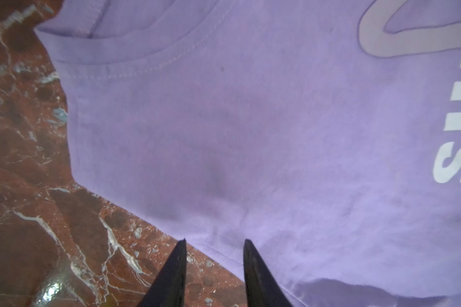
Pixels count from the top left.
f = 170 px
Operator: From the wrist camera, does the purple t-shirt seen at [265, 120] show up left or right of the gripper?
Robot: Right.
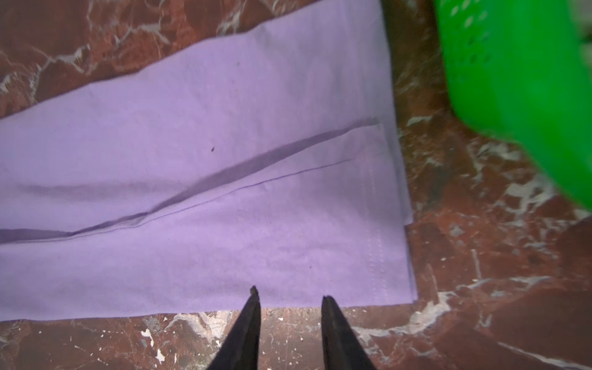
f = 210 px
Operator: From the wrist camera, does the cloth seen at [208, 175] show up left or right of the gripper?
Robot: Left.
